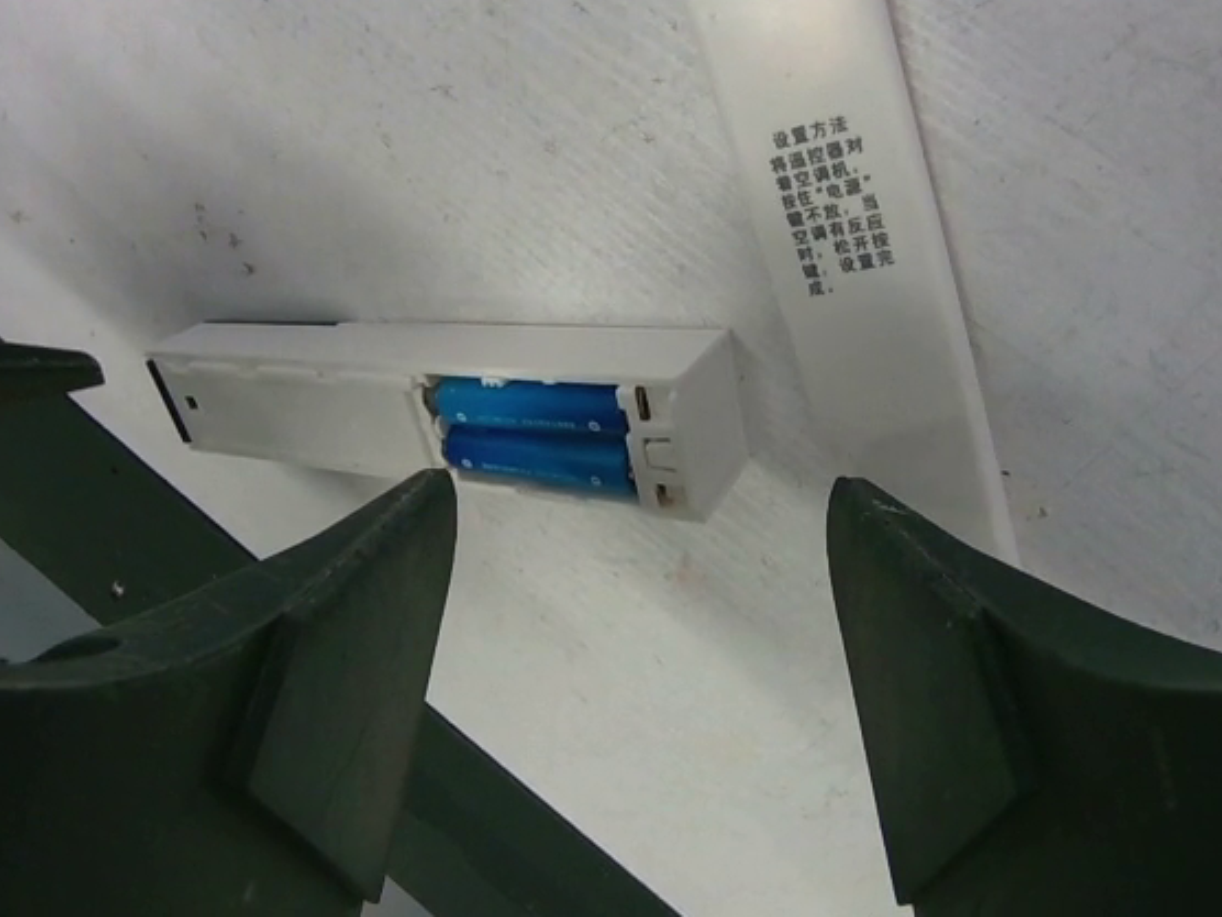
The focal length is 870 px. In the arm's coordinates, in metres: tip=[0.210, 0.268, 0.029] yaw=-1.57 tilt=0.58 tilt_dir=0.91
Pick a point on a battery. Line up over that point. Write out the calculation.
Battery: pixel (467, 401)
Where the gripper would land: (648, 483)
Offset right in the image ~ -0.038 m
Offset up in the image ~ 0.006 m
Image right, in the arm's axes = (cos(yaw), sin(yaw)) = (cos(-1.57), sin(-1.57)) = (0.001, -1.000)
Image up, in the arm's axes = (-sin(yaw), cos(yaw)) = (1.000, 0.001)
Move = offset right * image right + offset up * image up = -0.038 * (0.001, -1.000) + 0.006 * (1.000, 0.001) = (0.006, 0.038) m
New position = tip + move = (0.210, 0.268) + (0.006, 0.038) = (0.216, 0.306) m
Length of the move = sqrt(0.006**2 + 0.038**2) = 0.038 m
Lined up before moving (within 0.02 m)? 0.038 >= 0.02, so no
